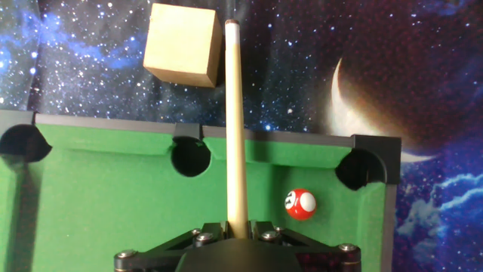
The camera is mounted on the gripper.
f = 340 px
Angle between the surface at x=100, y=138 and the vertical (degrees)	81
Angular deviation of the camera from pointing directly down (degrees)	5
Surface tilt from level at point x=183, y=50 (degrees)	1
